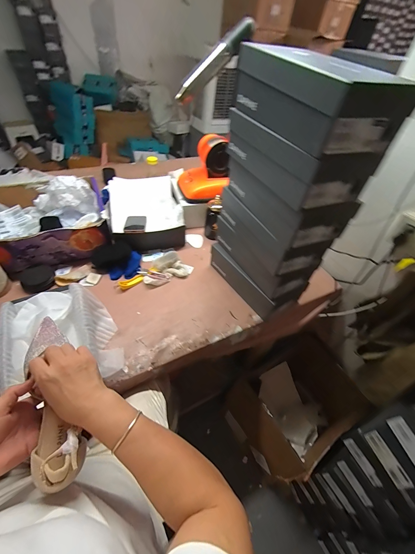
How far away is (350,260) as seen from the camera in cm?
82.4

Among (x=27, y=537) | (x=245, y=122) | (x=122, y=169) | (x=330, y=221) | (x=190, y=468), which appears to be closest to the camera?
(x=27, y=537)

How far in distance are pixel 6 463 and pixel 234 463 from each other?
99.4 cm

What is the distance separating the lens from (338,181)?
0.431 meters

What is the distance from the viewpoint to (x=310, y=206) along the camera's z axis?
44.6cm

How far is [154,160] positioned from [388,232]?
865 millimetres

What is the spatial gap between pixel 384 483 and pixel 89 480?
24.69 inches

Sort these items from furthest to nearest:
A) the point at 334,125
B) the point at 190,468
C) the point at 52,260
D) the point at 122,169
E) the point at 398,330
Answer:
the point at 122,169, the point at 52,260, the point at 398,330, the point at 334,125, the point at 190,468

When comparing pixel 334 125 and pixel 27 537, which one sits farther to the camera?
pixel 334 125

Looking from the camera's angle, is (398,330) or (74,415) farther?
(398,330)

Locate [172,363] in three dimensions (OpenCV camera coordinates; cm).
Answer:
(-9.3, 23.2, 64.9)

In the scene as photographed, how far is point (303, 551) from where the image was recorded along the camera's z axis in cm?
89.3

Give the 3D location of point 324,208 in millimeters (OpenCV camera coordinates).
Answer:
(225, -131, 467)

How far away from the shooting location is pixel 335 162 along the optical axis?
392 millimetres

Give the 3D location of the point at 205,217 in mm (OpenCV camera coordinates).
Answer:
(-10, -236, 967)

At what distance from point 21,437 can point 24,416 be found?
25 mm

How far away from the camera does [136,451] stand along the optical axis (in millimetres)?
312

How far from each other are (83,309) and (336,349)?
0.918 metres

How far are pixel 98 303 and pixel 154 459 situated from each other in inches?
18.42

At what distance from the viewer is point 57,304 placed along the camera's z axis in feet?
1.999

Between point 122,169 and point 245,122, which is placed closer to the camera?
point 245,122

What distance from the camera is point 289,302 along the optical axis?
75.3 centimetres

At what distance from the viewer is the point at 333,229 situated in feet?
1.748
